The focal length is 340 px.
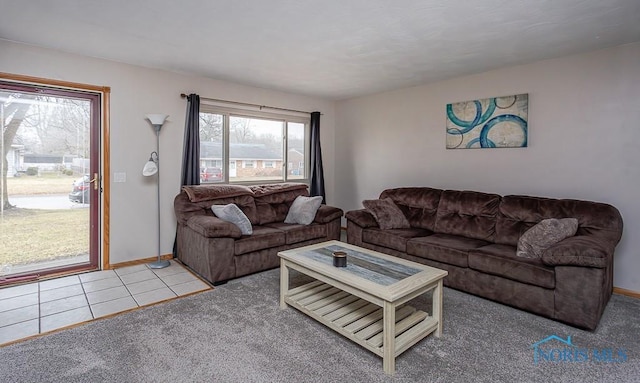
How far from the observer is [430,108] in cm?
477

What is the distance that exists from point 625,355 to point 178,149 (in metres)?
4.74

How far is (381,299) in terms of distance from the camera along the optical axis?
82.6 inches

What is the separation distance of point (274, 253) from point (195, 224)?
3.10 feet

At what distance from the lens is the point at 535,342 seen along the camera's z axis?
7.85 ft

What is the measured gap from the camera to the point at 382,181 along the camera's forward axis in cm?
552

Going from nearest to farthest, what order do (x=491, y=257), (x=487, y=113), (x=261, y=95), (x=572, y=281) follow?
(x=572, y=281), (x=491, y=257), (x=487, y=113), (x=261, y=95)

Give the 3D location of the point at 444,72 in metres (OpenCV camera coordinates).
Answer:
(1.55, -1.48, 4.20)

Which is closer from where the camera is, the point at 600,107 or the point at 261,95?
the point at 600,107

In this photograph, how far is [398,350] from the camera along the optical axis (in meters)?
2.12

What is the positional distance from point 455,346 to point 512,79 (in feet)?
10.4

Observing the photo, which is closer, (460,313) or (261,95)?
(460,313)

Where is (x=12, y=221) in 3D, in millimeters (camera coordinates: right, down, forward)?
(-3213, 313, 3523)

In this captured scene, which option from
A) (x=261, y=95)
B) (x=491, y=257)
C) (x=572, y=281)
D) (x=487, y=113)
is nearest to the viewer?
(x=572, y=281)

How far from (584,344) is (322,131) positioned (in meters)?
4.68

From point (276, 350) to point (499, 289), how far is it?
6.62 feet

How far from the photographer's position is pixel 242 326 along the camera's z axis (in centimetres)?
261

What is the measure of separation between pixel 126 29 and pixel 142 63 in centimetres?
107

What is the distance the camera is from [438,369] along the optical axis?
6.79 ft

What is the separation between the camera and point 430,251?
137 inches

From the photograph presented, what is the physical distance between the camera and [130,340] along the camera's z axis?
239 centimetres

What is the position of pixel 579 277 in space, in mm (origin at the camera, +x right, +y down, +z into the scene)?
(1957, 649, 2543)

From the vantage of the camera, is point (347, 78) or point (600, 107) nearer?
point (600, 107)
